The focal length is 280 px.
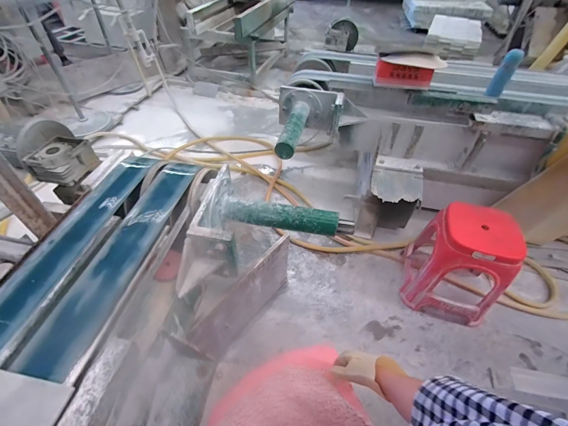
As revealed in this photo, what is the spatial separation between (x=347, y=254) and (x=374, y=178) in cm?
45.9

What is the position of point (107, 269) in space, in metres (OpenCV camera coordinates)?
(-0.423, 0.136, 0.661)

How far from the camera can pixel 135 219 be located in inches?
30.63

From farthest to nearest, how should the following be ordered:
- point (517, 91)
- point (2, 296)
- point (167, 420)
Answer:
point (517, 91)
point (167, 420)
point (2, 296)

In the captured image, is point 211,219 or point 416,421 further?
point 211,219

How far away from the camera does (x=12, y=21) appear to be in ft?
5.668

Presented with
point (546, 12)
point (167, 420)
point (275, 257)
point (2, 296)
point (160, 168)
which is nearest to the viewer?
point (2, 296)

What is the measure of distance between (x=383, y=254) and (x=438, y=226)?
0.438m

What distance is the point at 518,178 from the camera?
1.497 m

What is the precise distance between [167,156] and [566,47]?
8.504ft

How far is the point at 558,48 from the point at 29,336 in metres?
2.506

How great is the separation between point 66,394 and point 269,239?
1.272 metres

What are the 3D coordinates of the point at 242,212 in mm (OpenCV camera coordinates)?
(-146, -1, 971)

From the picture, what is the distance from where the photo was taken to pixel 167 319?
75.5 cm

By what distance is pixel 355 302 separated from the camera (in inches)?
57.09

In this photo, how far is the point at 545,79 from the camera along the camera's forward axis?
1512 mm

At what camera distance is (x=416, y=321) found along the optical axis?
4.555 ft

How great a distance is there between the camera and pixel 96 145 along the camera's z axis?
239.6cm

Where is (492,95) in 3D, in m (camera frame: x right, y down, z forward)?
(0.972, -0.550, 1.320)

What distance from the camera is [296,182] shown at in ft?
7.002

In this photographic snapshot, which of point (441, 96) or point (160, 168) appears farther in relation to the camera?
point (441, 96)

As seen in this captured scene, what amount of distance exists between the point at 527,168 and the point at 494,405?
1.609m

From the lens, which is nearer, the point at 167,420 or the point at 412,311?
the point at 167,420
